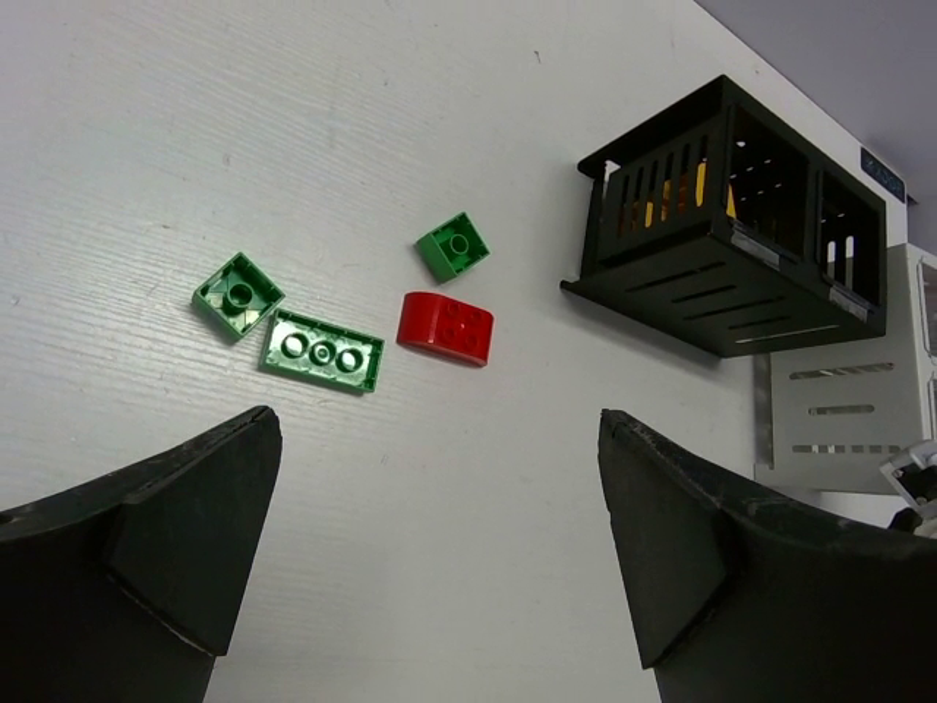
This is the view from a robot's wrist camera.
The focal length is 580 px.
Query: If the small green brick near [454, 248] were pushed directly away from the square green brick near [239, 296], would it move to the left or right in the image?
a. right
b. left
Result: a
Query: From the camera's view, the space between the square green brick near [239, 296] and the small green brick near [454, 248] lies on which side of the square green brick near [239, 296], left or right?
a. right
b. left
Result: a
